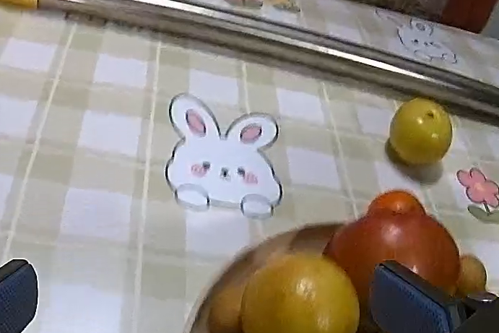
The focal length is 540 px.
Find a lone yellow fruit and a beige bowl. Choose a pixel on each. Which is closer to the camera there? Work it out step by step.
Lone yellow fruit: pixel (419, 129), depth ≈ 32.4 cm
Beige bowl: pixel (194, 325), depth ≈ 20.3 cm
Comparison: 20.3 < 32.4
Closer: beige bowl
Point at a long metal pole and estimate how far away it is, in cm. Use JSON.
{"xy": [285, 36], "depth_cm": 38.0}
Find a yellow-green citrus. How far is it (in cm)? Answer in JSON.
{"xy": [299, 322], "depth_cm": 17.2}
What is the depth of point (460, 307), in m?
0.10
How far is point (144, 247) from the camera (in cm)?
25.0
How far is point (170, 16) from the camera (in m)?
0.37
